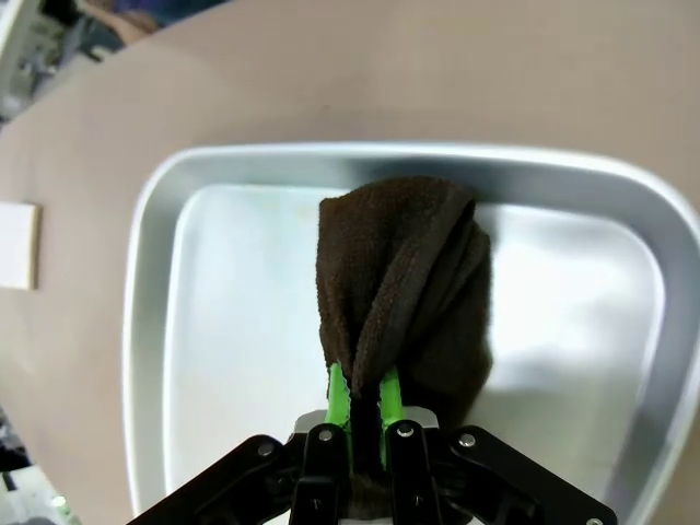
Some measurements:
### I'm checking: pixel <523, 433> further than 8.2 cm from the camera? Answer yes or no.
yes

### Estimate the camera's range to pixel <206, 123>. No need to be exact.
24 cm

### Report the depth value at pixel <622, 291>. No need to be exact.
13 cm

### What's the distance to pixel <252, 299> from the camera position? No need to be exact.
21 cm

